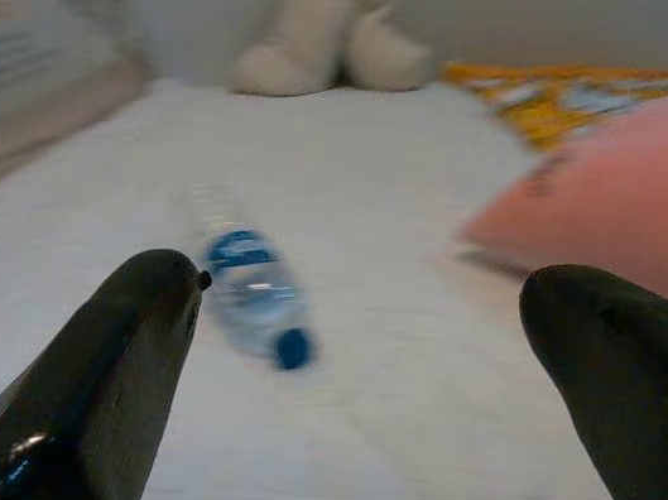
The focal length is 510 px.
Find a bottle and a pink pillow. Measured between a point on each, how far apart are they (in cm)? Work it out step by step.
Bottle: pixel (258, 304), depth ≈ 38.2 cm
Pink pillow: pixel (629, 201), depth ≈ 34.1 cm
Gap in the image plane ≈ 26.4 cm
Depth gap = 38.2 − 34.1 = 4.1 cm
Straight-line distance = √(gap in the image plane² + depth gap²) = √(26.4² + 4.1²) = 26.7 cm
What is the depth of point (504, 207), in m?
0.410
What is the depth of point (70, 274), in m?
0.451
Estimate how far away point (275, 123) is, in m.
0.919
